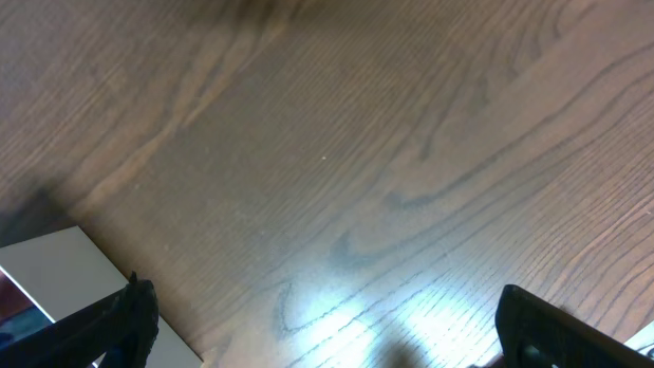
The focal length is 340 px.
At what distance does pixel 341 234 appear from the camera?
0.34 metres

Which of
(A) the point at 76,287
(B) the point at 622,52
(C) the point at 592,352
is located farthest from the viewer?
(B) the point at 622,52

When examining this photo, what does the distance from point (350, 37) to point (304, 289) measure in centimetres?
24.6

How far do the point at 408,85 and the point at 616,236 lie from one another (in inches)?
9.84

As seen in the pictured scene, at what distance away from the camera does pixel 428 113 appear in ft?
1.06

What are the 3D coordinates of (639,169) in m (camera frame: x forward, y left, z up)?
(0.323, -0.297, 0.014)

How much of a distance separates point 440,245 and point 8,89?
448 mm

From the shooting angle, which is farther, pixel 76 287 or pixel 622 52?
pixel 622 52

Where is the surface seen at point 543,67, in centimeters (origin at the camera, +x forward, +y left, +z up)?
(31.7, -20.2, 10.9)

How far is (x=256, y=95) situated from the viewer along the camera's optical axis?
12.84 inches

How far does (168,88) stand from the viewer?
12.90 inches

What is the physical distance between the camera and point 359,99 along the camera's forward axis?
32.4 centimetres

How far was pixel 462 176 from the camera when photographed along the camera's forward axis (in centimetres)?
32.8

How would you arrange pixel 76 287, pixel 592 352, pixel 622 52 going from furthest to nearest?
pixel 622 52
pixel 76 287
pixel 592 352

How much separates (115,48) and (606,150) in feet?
1.57

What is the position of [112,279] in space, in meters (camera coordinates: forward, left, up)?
(0.330, 0.208, -0.093)

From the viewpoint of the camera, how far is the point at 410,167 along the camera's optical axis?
12.94 inches

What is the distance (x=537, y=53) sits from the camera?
31.6cm

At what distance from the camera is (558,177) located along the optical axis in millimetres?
326

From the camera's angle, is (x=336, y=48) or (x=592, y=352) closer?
(x=592, y=352)

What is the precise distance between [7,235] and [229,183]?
0.24 metres

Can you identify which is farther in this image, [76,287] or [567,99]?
[567,99]

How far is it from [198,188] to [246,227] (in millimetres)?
61
